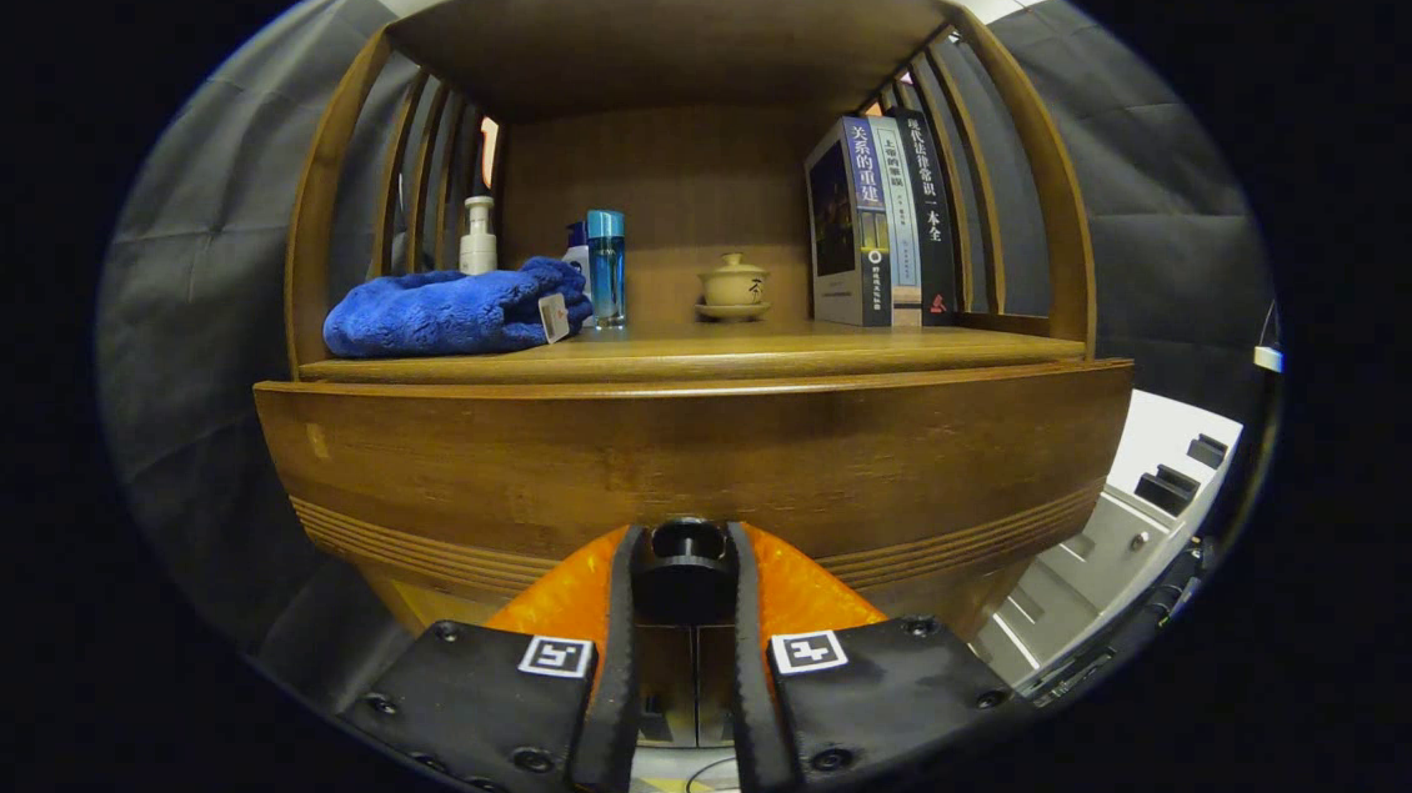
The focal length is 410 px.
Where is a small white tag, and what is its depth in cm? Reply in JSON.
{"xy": [555, 314], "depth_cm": 28.3}
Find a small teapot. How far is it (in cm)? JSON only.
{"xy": [732, 282], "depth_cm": 45.1}
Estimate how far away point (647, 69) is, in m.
0.375
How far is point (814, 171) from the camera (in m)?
0.437
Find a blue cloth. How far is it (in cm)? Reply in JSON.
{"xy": [421, 314], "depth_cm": 20.6}
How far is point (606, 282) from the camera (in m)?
0.426
